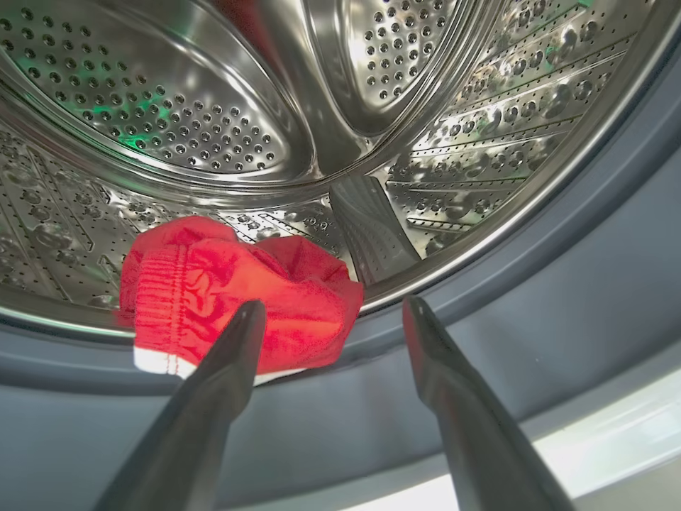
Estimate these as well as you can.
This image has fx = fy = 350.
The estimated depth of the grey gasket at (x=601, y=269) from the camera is 13.6 cm.
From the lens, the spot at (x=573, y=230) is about 15.1 cm away.
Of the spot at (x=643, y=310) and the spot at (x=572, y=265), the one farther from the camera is the spot at (x=572, y=265).
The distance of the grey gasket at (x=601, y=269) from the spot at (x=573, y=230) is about 2.2 cm.
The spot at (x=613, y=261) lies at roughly 13.4 cm from the camera.
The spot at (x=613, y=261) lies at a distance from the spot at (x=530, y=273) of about 3.3 cm.
